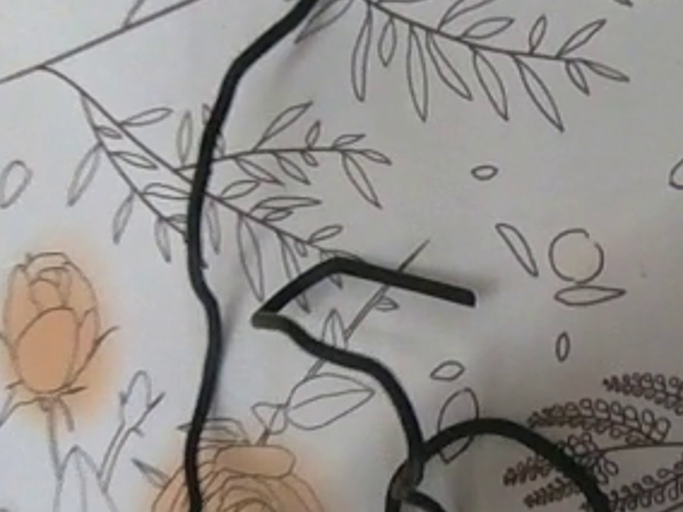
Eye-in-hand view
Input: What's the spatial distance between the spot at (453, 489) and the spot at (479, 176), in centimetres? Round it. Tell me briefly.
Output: As the crow flies, the spot at (453, 489) to the spot at (479, 176) is 4 centimetres.
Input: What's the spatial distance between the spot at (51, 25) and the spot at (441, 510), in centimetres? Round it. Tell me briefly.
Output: As the crow flies, the spot at (51, 25) to the spot at (441, 510) is 8 centimetres.
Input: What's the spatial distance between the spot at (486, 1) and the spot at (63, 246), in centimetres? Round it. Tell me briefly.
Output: As the crow flies, the spot at (486, 1) to the spot at (63, 246) is 7 centimetres.
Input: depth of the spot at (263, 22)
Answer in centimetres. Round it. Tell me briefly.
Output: The estimated depth of the spot at (263, 22) from the camera is 12 centimetres.
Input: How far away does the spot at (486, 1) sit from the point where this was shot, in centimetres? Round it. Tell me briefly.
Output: The estimated depth of the spot at (486, 1) from the camera is 10 centimetres.
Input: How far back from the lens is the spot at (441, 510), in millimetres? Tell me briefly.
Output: Measured from the camera, the spot at (441, 510) is 106 millimetres away.
